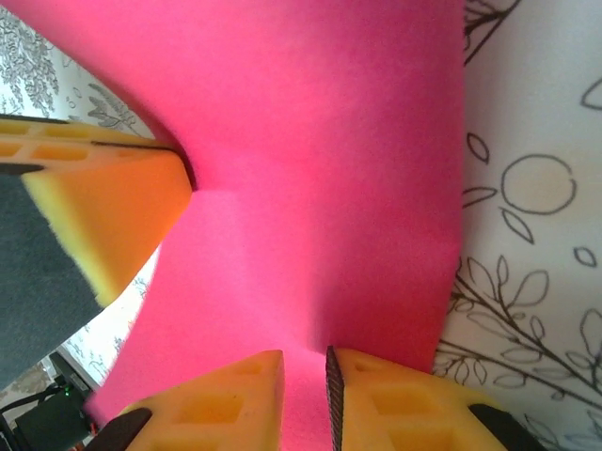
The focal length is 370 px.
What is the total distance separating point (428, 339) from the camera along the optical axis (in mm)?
72

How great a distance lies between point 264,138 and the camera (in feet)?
0.254

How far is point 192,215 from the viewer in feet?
0.358

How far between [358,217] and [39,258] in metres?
0.066

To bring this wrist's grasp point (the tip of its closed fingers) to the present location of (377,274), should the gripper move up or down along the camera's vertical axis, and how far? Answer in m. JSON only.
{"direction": "up", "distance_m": 0.026}

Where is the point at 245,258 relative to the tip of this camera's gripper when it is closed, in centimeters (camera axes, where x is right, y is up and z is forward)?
(-1.7, 2.7, 0.5)

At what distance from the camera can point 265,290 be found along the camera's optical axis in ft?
0.319

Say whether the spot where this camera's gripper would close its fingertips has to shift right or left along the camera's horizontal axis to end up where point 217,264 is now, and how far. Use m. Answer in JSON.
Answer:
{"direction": "left", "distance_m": 0.026}

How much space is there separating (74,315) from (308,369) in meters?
0.059

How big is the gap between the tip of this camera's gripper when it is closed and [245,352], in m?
0.031

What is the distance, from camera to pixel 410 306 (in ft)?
0.231

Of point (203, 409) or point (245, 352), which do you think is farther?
point (245, 352)

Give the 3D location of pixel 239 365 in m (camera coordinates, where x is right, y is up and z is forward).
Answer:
(-0.014, -0.031, 0.080)

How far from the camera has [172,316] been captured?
0.465ft

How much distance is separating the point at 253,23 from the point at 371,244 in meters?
0.047

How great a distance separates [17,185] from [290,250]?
5.5cm

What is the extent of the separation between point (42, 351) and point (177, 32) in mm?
80

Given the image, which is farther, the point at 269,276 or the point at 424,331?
the point at 269,276

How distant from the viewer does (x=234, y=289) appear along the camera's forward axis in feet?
0.350

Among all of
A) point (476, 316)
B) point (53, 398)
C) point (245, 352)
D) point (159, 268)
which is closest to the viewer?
point (476, 316)

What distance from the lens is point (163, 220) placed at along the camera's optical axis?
0.097 metres

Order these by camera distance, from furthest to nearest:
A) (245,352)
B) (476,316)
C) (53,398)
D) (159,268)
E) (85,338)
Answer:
(53,398) → (85,338) → (159,268) → (245,352) → (476,316)

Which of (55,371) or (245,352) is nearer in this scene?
(245,352)

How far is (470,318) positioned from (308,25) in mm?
58

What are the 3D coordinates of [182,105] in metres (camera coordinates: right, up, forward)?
(-0.030, 0.030, 0.092)

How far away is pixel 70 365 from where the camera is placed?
17.95 inches

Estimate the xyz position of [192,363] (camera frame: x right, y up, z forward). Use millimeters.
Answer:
(-44, -54, 144)
